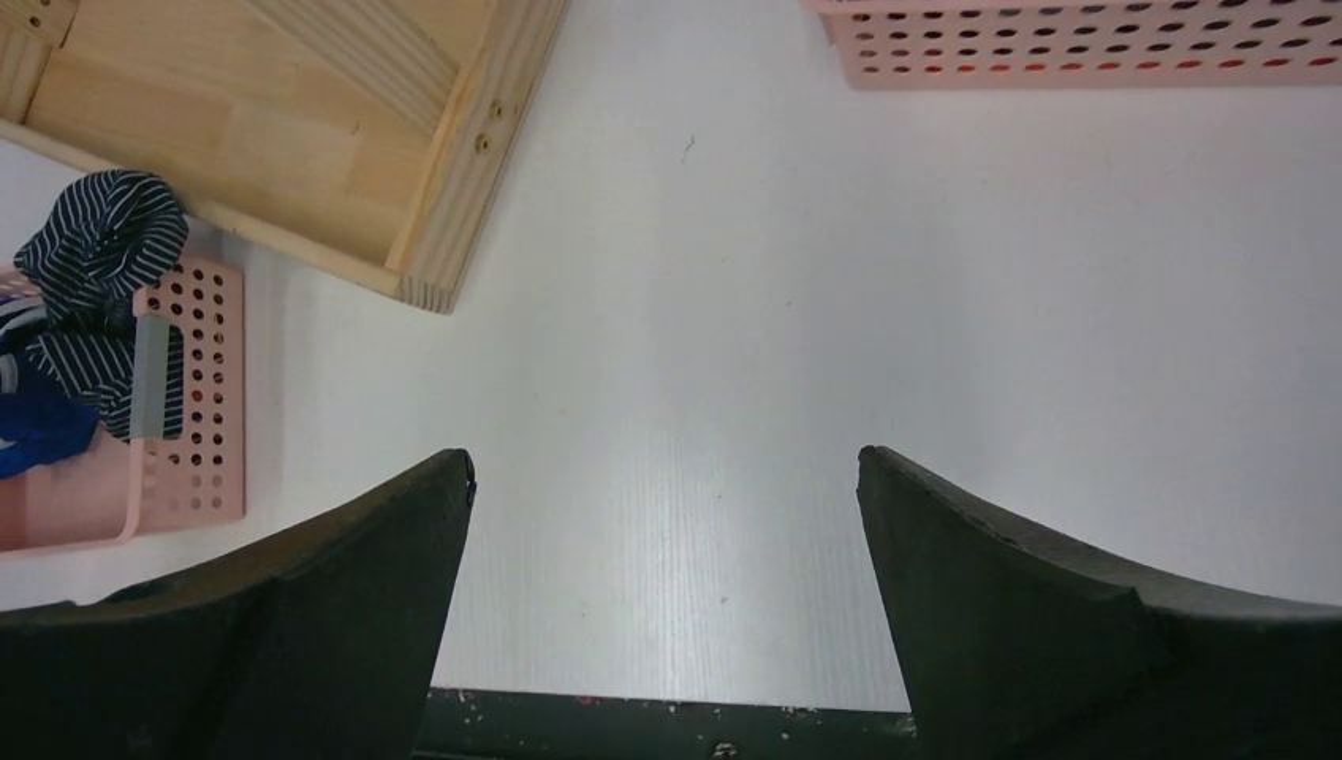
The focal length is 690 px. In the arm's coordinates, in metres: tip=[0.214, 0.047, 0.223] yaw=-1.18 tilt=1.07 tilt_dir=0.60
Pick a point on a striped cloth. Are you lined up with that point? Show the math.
Striped cloth: at (105, 249)
Going straight down, the gripper lands at: (818, 471)
Offset right in the picture ≈ -0.410 m
Offset up in the picture ≈ 0.136 m
Picture right, in the arm's axes = (cos(yaw), sin(yaw)) = (cos(-1.18), sin(-1.18)) = (0.381, -0.925)
Picture up, in the arm's axes = (-sin(yaw), cos(yaw)) = (0.925, 0.381)
Move = offset right * picture right + offset up * picture up = -0.410 * (0.381, -0.925) + 0.136 * (0.925, 0.381) = (-0.030, 0.431) m
New position = tip + move = (0.214, 0.047) + (-0.030, 0.431) = (0.184, 0.478) m
Length of the move = sqrt((-0.030)^2 + 0.431^2) = 0.432 m
Lined up (within 0.02 m)? 0.432 >= 0.02, so no
